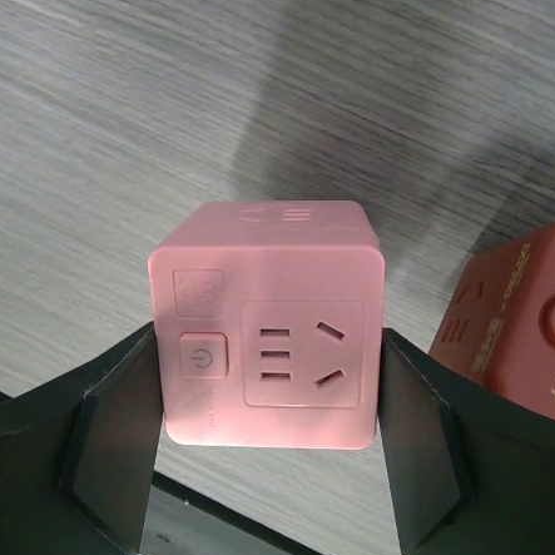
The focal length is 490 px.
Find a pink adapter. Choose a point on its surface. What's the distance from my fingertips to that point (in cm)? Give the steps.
Where the fingertips would meet: pixel (272, 330), depth ≈ 14.9 cm
Pink adapter: pixel (267, 287), depth ≈ 12.1 cm
Ahead = object depth - fingertip depth = 12.1 - 14.9 = -2.8 cm
Right of the fingertips ≈ -0.1 cm
Down from the fingertips ≈ -1.4 cm
Straight-line distance = √(ahead² + right² + down²) = √((-2.8)² + (-0.1)² + (-1.4)²) = 3.1 cm
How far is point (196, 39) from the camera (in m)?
0.17
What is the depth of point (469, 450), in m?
0.07
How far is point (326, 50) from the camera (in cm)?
16.0
